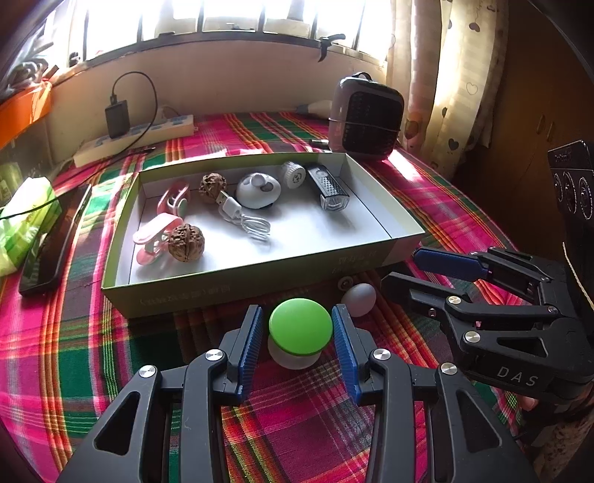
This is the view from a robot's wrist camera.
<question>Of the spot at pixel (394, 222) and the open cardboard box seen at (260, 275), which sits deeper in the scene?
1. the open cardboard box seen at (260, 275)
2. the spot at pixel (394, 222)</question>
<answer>2.</answer>
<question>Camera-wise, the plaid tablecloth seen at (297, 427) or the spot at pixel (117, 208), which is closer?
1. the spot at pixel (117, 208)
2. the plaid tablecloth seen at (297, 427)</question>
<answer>2.</answer>
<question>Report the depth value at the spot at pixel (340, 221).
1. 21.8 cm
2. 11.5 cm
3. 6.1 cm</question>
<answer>1.</answer>
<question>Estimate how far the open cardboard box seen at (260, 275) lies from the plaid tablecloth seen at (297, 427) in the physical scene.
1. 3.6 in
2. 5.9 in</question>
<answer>1.</answer>
